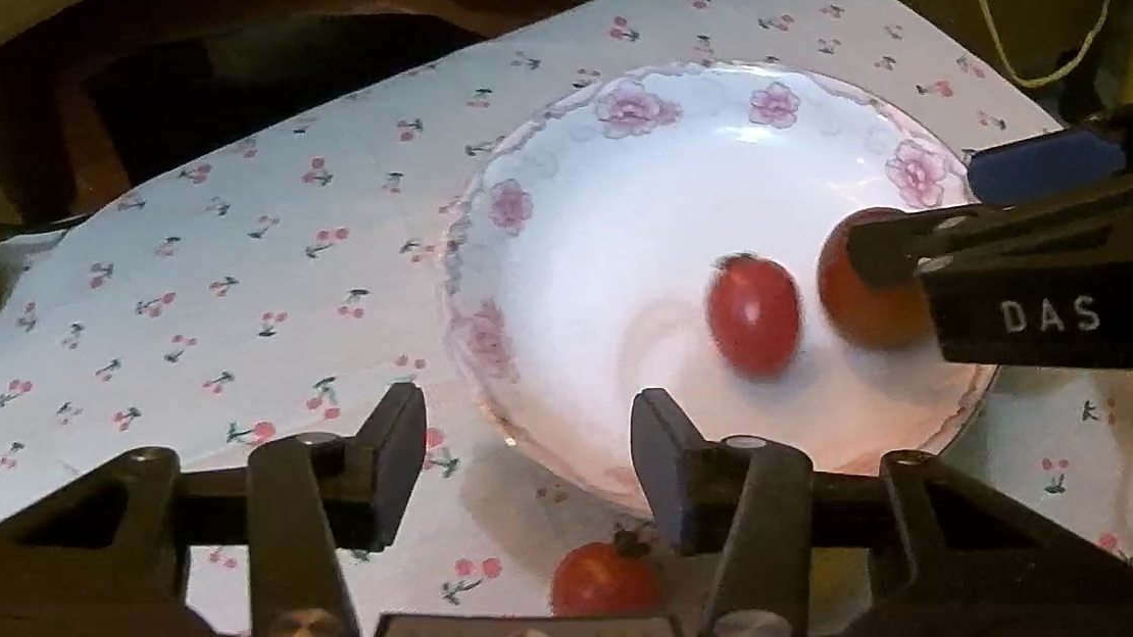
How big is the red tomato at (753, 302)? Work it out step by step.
Real size ≈ 3.7 cm
Edges: (753, 255), (753, 379)
Size in the image = 379 - 255 = 124 px
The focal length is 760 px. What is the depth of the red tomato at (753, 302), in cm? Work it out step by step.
Depth = focal length × real size / size in the image = 760 × 3.7 / 124 = 22.7 cm
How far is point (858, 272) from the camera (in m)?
0.20
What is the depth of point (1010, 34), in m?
0.47
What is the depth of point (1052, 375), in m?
0.20
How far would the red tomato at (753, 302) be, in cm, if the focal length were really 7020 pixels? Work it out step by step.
Depth = focal length × real size / size in the image = 7020 × 3.7 / 124 = 209.5 cm
